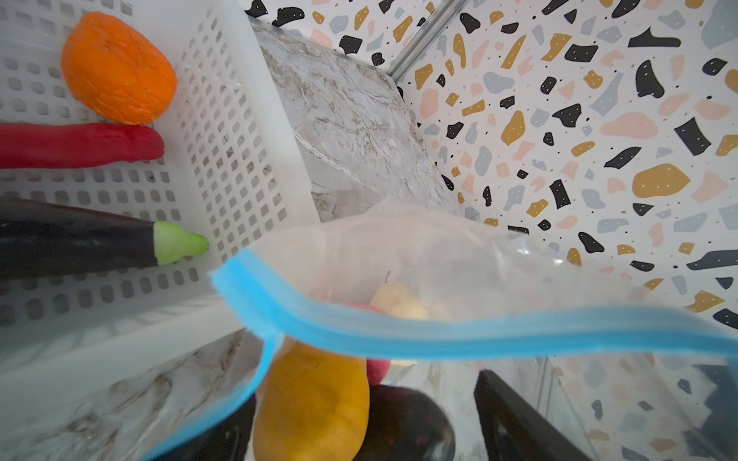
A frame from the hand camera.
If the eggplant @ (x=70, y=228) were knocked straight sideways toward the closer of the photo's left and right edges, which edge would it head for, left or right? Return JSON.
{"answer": "left"}
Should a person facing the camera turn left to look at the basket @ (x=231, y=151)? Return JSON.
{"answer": "no"}
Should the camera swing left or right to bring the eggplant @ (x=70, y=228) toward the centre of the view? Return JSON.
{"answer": "left"}
